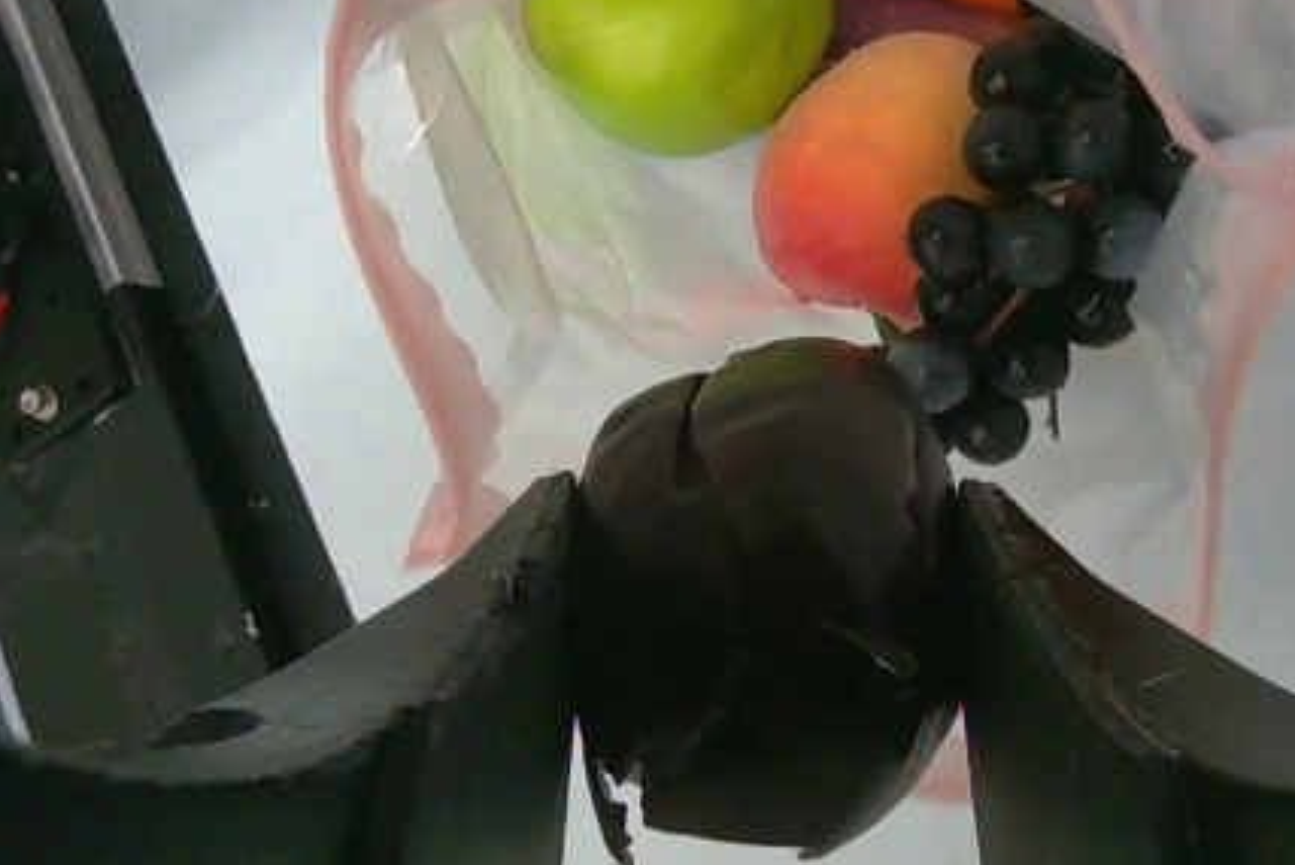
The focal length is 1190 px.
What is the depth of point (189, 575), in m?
0.448
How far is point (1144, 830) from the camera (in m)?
0.068
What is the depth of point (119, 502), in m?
0.460
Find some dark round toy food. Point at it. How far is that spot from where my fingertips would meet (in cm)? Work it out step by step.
Where the fingertips would meet: at (777, 503), depth ≈ 14.9 cm
Dark round toy food: at (768, 635), depth ≈ 12.7 cm
Ahead = object depth - fingertip depth = 12.7 - 14.9 = -2.2 cm
Right of the fingertips ≈ -0.1 cm
Down from the fingertips ≈ 1.2 cm
Straight-line distance = sqrt(ahead^2 + right^2 + down^2) = sqrt((-2.2)^2 + (-0.1)^2 + 1.2^2) = 2.5 cm
